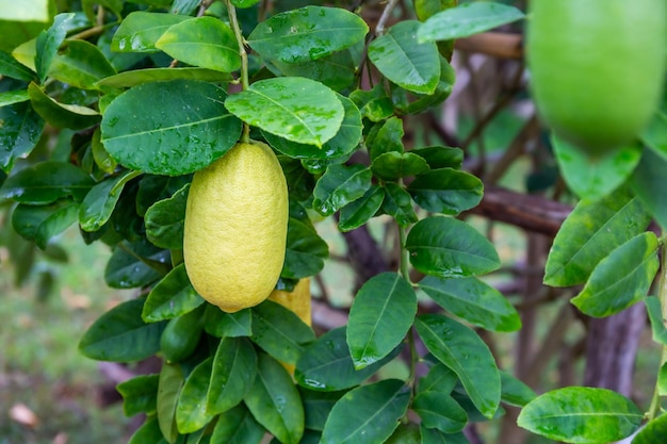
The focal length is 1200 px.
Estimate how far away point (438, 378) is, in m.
0.87
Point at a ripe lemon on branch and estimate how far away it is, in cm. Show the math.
Pixel: (237, 227)
Endpoints: (226, 310), (247, 144)
Apparent size = √((247 − 226)² + (310 − 144)²) = 167 px
Actual size ≈ 10.6 cm
Depth = focal length × actual size ÷ apparent size = 1200 × 10.6 ÷ 167 = 76.2 cm
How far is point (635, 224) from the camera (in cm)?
77.2
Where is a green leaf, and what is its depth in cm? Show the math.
Pixel: (169, 127)
Endpoints: (102, 132), (239, 121)
Apparent size = √((239 − 102)² + (132 − 121)²) = 137 px
Actual size ≈ 8.3 cm
Depth = focal length × actual size ÷ apparent size = 1200 × 8.3 ÷ 137 = 72.7 cm
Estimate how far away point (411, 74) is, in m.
0.80
